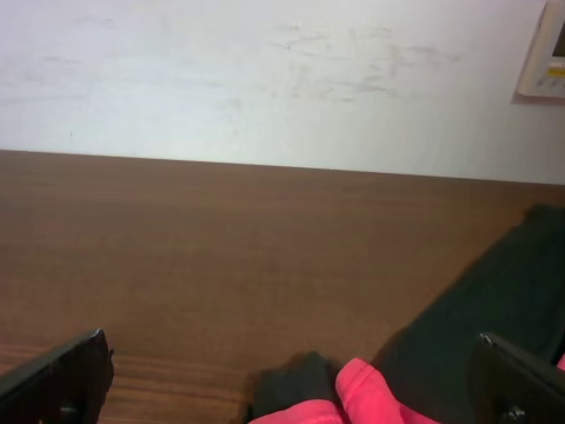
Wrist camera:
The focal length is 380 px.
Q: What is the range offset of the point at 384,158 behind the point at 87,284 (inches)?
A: It's 10.1 inches deeper.
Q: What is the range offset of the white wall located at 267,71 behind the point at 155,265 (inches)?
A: It's 6.8 inches deeper.
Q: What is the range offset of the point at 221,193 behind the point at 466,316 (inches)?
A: It's 7.7 inches deeper.
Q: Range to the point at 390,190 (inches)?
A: Close to 22.7 inches.
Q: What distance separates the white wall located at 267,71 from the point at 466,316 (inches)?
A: ~16.6 inches
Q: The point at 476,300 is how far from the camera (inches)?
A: The camera is 14.4 inches from the point at 476,300.
